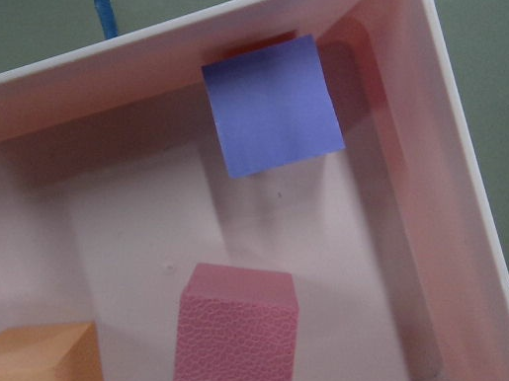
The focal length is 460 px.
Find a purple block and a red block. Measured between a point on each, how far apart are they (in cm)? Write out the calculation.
Purple block: at (271, 102), depth ≈ 23.3 cm
Red block: at (238, 319), depth ≈ 23.5 cm
Gap across the image ≈ 11.3 cm
Depth gap = 23.5 − 23.3 = 0.2 cm
Straight-line distance = √(gap across the image² + depth gap²) = √(11.3² + 0.2²) = 11.3 cm
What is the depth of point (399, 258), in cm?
29.0
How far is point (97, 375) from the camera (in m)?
0.297
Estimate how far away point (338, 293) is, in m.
0.293
